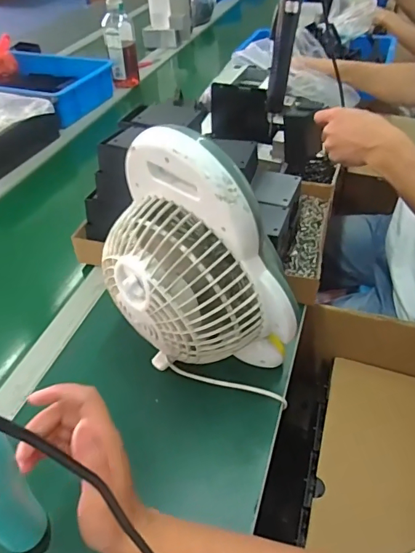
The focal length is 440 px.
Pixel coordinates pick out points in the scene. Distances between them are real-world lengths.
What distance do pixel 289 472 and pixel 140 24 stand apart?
1.743 metres

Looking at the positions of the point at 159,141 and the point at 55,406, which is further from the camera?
the point at 159,141

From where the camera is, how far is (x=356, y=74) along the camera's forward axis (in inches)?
41.13

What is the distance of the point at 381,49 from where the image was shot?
50.38 inches

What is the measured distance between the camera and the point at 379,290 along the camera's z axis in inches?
35.48

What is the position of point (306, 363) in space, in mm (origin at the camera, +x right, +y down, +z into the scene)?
(179, 157, 804)

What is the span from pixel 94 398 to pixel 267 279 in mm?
202

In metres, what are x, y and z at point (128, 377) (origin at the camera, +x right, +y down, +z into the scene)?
(-0.101, 0.129, 0.564)

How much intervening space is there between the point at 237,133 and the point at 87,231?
44.0 centimetres

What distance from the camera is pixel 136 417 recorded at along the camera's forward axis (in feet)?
1.696

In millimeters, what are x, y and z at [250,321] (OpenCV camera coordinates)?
(46, 49, 477)

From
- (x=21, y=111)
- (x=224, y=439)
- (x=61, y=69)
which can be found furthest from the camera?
(x=61, y=69)

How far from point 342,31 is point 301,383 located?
1.092 meters

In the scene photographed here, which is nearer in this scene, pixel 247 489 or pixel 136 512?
pixel 136 512

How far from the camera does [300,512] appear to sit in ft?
1.967

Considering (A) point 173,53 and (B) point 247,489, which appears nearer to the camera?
(B) point 247,489

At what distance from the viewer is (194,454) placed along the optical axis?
0.488 metres

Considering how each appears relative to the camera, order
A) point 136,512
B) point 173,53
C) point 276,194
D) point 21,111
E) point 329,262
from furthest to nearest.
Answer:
point 173,53, point 329,262, point 21,111, point 276,194, point 136,512

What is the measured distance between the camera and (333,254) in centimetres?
106.4

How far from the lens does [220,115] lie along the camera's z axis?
0.968 metres

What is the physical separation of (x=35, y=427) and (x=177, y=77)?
1.665 meters

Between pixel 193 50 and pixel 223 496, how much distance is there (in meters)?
1.827

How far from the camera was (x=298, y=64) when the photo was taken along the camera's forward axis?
1017mm
